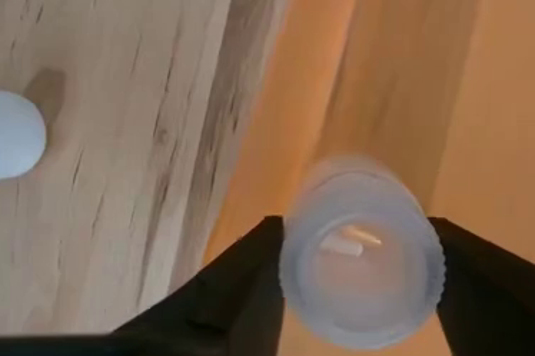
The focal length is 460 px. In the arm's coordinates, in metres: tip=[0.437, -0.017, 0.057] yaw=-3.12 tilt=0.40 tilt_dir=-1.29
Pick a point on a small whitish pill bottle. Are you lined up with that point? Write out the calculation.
Small whitish pill bottle: at (361, 253)
Spot straight below the gripper: (361, 234)
Error right in the image ≈ 0.000 m
Error up in the image ≈ -0.001 m
Image right, in the arm's axes = (cos(yaw), sin(yaw)) = (cos(-3.12), sin(-3.12)) = (-1.000, -0.022)
Image up, in the arm's axes = (-sin(yaw), cos(yaw)) = (0.022, -1.000)
Move = error right · image right + error up · image up = 0.000 · (-1.000, -0.022) + (-0.001) · (0.022, -1.000) = (0.000, 0.001) m
Goal = tip + move = (0.437, -0.017) + (0.000, 0.001) = (0.437, -0.016) m
Length of the move = √(0.000² + 0.001²) = 0.001 m
Lined up (within 0.02 m)? 0.001 < 0.02, so yes
